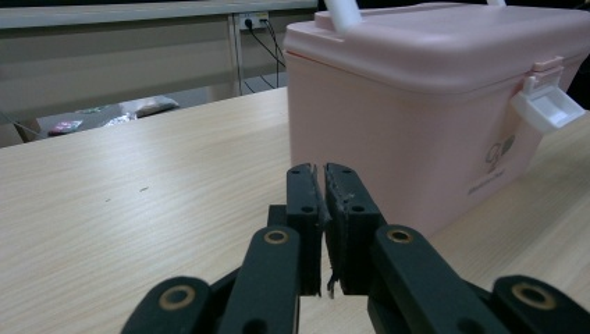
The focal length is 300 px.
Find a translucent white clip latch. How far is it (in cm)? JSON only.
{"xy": [543, 105], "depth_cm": 21.0}
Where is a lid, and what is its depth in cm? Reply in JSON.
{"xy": [429, 48], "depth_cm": 15.2}
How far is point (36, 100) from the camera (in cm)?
119.9
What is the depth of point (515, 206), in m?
0.280
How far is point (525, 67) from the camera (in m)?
0.193
